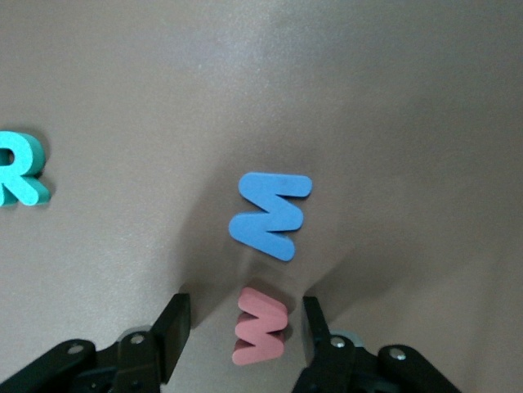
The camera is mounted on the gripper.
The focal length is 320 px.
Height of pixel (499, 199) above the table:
0.000 m
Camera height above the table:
0.144 m
